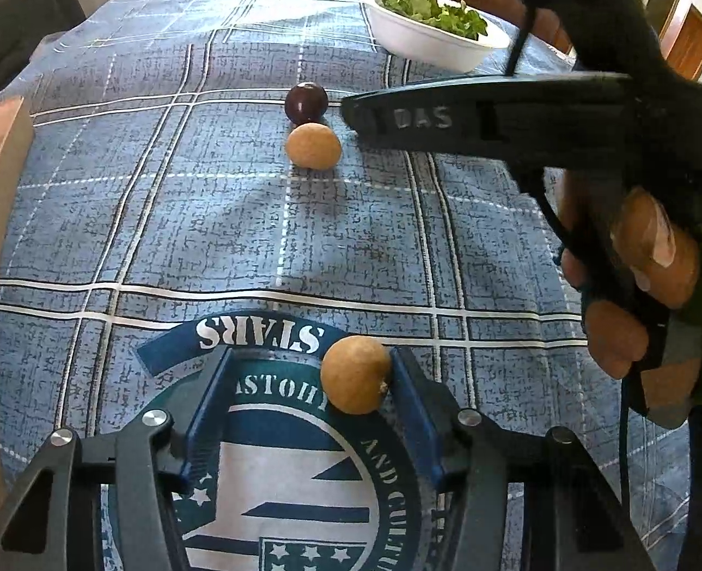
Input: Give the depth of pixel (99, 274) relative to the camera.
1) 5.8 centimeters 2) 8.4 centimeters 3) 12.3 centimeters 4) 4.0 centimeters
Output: 3) 12.3 centimeters
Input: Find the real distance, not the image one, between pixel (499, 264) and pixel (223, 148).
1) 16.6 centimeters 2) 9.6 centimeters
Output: 1) 16.6 centimeters
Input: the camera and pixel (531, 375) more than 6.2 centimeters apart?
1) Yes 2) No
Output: 1) Yes
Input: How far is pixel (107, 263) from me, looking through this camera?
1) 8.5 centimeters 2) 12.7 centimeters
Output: 2) 12.7 centimeters
